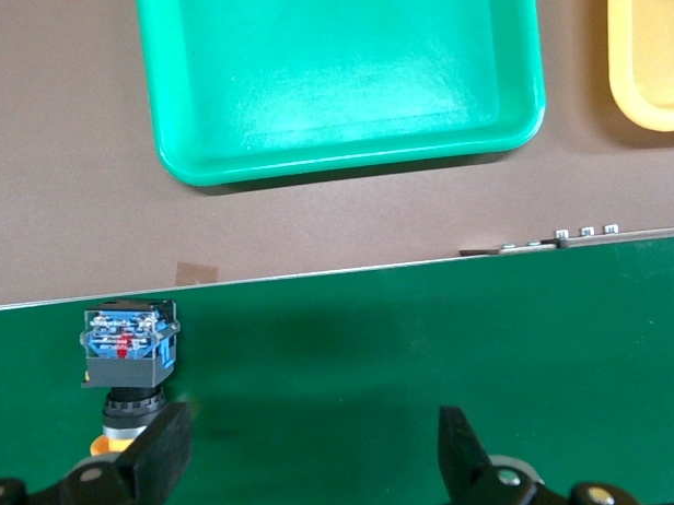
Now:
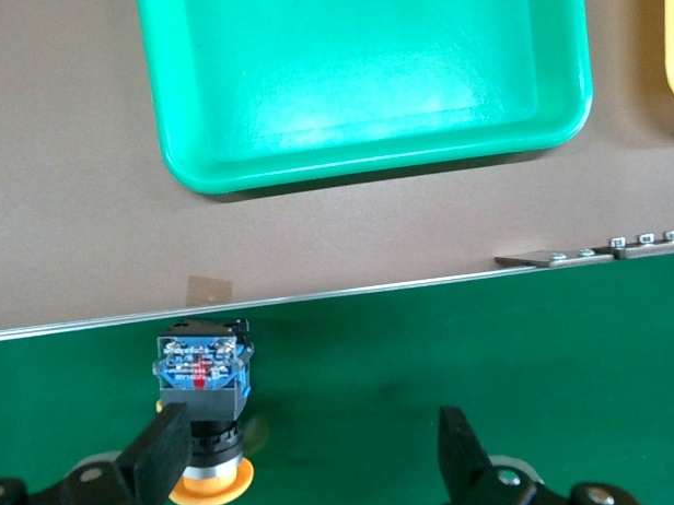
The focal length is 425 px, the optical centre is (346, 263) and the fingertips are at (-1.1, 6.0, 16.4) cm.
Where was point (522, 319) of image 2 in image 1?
[471, 301]
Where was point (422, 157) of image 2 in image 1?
[393, 157]
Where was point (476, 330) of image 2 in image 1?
[428, 310]
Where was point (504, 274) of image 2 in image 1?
[456, 260]
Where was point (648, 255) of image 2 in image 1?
[586, 244]
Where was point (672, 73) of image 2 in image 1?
[615, 85]
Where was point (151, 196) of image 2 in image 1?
[146, 188]
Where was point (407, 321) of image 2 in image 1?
[356, 303]
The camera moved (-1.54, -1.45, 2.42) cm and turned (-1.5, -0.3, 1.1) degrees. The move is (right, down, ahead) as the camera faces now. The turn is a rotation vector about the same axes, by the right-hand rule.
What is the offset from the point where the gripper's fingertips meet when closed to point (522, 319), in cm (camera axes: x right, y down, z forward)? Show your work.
In image 1: (471, 301)
Lens distortion: small
Corrected for the turn = (471, 301) rotated by (1.5, 0.3, -1.1) degrees = (474, 287)
Shift in x = 474 - 522 = -48 px
Pixels from centre = 474 - 346 = 128 px
Depth = (focal length × move right - pixels from centre × move ahead) / shift = (425 × (-1.54) - 128 × 2.42) / (-48) = (-654.5 - 309.76) / (-48) = -964.26 / (-48) = 20.1 cm
Right of the camera = (x - centre x) × depth / focal length = (522 - 346) × 20.1 / 425 = 8.3 cm
Down from the camera = (y - centre y) × depth / focal length = (319 - 263) × 20.1 / 425 = 2.6 cm
Offset = (right, down, depth) - fingertips = (8.3, 2.6, 20.1) - (-1.1, 6.0, 16.4) = (9.4, -3.4, 3.7) cm
Between the fingers? no
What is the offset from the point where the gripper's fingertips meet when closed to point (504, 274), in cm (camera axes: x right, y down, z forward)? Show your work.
In image 1: (456, 260)
Lens distortion: small
Corrected for the turn = (456, 260) rotated by (1.5, 0.3, -1.1) degrees = (458, 247)
Shift in x = 458 - 504 = -46 px
Pixels from centre = 458 - 346 = 112 px
Depth = (focal length × move right - pixels from centre × move ahead) / shift = (425 × (-1.54) - 112 × 2.42) / (-46) = (-654.5 - 271.04) / (-46) = -925.54 / (-46) = 20.1 cm
Right of the camera = (x - centre x) × depth / focal length = (504 - 346) × 20.1 / 425 = 7.5 cm
Down from the camera = (y - centre y) × depth / focal length = (274 - 263) × 20.1 / 425 = 0.5 cm
Offset = (right, down, depth) - fingertips = (7.5, 0.5, 20.1) - (-1.1, 6.0, 16.4) = (8.6, -5.5, 3.7) cm
Between the fingers? no
